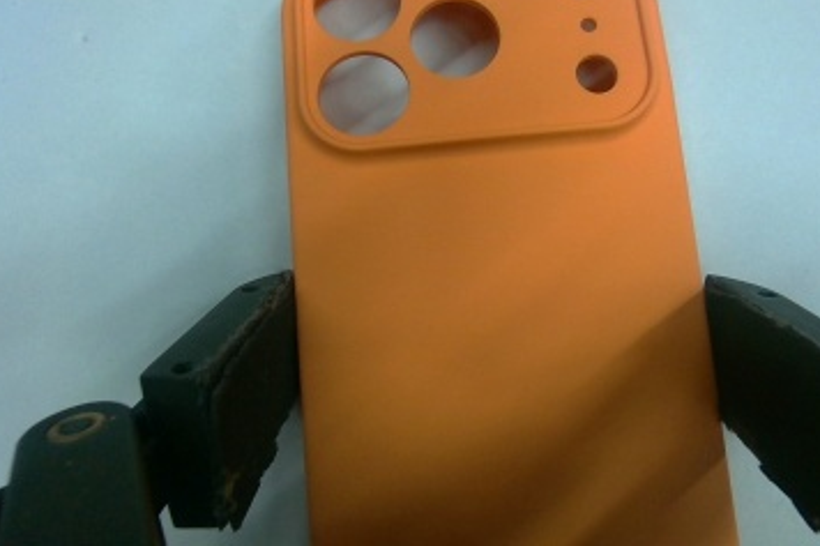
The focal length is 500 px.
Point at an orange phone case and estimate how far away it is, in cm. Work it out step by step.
Pixel: (512, 425)
Edges: (298, 281), (695, 258)
Apparent size = √((695 − 298)² + (281 − 258)²) = 398 px
Physical size ≈ 6.6 cm
Depth = focal length × physical size ÷ apparent size = 500 × 6.6 ÷ 398 = 8.3 cm
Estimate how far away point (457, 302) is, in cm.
8.2
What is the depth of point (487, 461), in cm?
7.9
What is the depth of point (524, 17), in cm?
9.1
